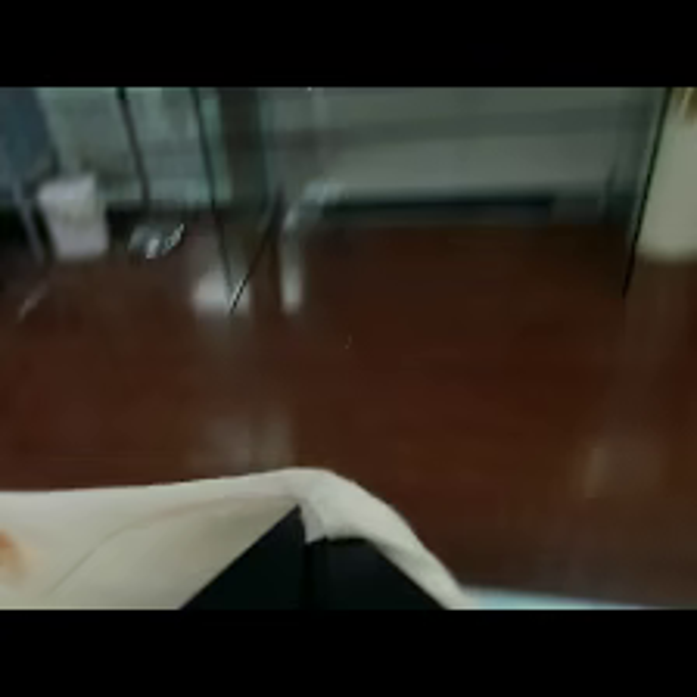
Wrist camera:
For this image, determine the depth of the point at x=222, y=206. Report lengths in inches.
approx. 46.9 inches

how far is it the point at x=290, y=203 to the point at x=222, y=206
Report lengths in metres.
approx. 0.115 metres

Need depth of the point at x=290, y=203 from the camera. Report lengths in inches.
approx. 46.3 inches

